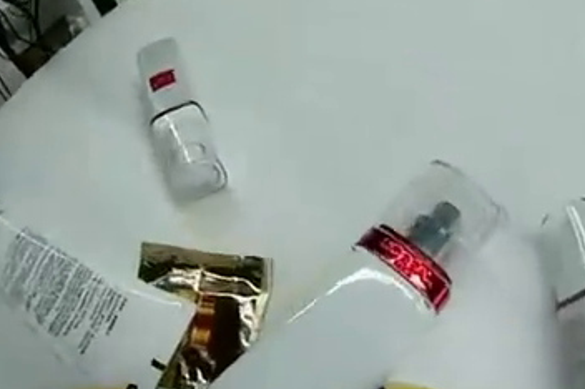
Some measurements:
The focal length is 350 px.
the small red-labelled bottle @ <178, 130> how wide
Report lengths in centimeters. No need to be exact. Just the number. 3
